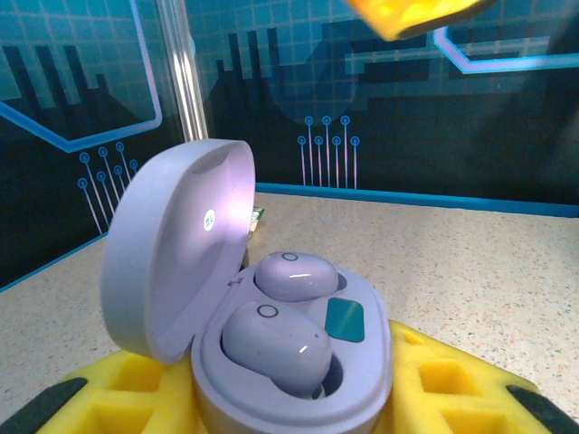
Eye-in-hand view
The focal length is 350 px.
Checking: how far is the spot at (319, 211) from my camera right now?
The depth is 607 millimetres.

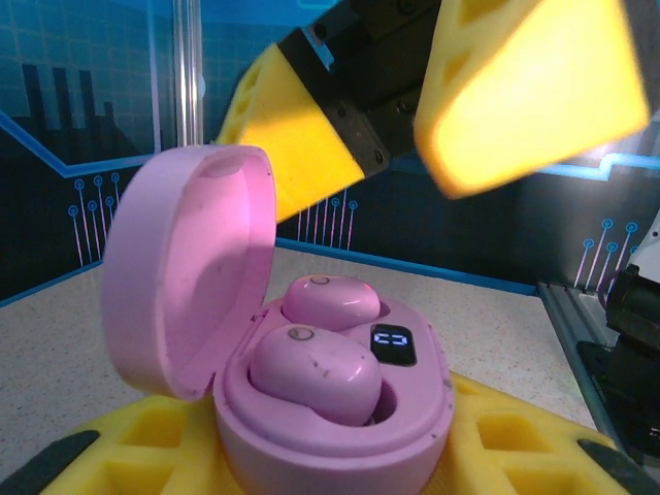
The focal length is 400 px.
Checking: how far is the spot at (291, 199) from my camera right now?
The depth is 133 millimetres.

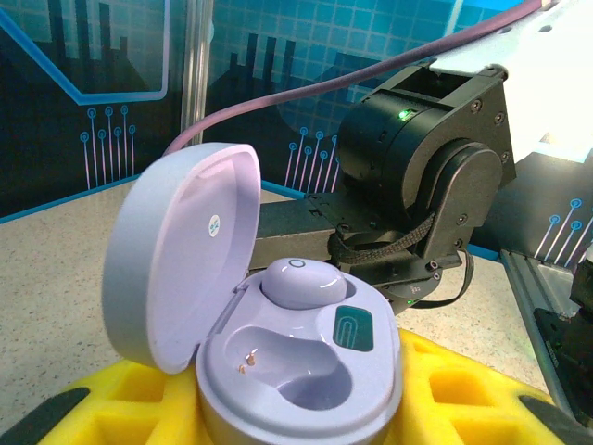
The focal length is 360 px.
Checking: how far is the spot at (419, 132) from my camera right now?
The depth is 158 millimetres.

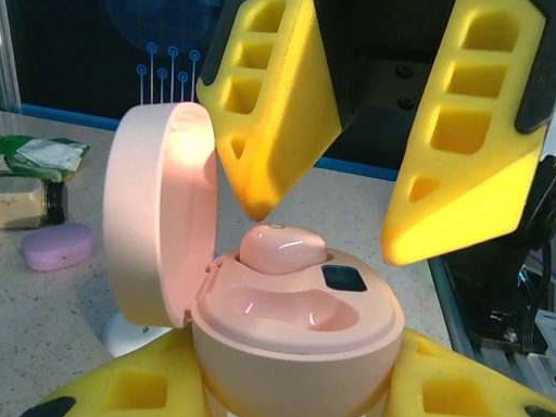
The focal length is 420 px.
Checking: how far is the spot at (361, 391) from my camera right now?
The depth is 67 millimetres.

